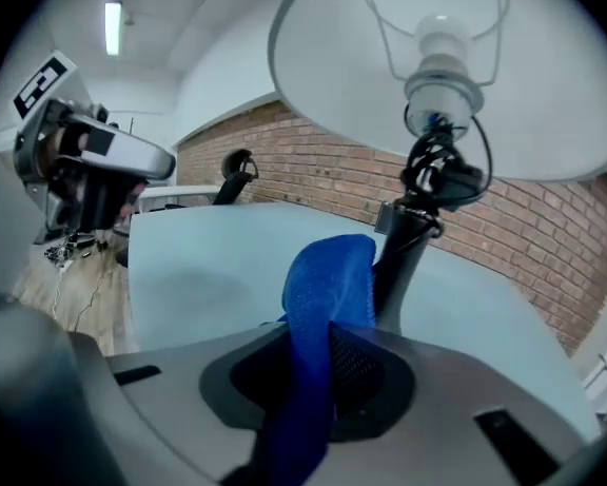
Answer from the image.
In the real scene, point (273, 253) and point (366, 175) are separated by 63.7 cm, point to point.
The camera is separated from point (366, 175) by 71.3 cm.
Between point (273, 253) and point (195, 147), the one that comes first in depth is point (273, 253).
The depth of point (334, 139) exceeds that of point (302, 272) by 65.9 cm.
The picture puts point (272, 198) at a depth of 113.5 cm.
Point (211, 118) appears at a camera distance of 128.9 cm.
